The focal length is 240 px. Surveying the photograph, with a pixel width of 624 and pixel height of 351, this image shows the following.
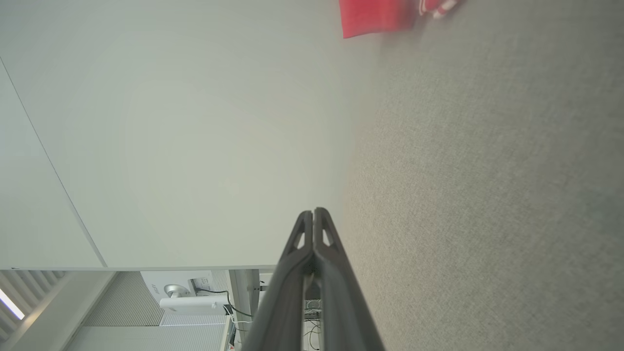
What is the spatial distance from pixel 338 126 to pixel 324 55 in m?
0.21

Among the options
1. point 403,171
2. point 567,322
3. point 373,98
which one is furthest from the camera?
point 373,98

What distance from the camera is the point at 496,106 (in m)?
0.14

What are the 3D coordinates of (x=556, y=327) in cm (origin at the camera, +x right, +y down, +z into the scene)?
(12.5, 6.7, 11.5)

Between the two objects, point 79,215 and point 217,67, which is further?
point 79,215

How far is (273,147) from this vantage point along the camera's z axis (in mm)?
789

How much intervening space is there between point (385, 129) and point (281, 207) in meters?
0.67

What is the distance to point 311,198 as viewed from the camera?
0.91m

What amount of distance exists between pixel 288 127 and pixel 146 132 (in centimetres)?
43.5

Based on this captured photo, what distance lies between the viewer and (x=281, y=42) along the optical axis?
0.57 metres

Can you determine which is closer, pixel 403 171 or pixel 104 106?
pixel 403 171

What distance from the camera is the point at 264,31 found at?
549 mm

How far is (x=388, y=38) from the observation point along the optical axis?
29.3 centimetres

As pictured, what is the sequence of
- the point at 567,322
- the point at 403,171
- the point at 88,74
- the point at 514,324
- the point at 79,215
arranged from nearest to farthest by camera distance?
the point at 567,322
the point at 514,324
the point at 403,171
the point at 88,74
the point at 79,215

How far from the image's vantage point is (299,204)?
0.92m

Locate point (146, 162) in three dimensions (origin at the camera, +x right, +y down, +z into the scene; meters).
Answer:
(-0.536, -0.109, 0.771)

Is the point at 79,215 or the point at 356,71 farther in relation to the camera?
the point at 79,215

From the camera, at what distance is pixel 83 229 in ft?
2.82

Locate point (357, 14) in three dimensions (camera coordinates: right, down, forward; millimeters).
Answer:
(51, -198, 258)

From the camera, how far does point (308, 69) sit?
2.088 feet

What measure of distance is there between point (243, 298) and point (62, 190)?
0.88m

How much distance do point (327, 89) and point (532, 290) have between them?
691 millimetres

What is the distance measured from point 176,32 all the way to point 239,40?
0.15 m
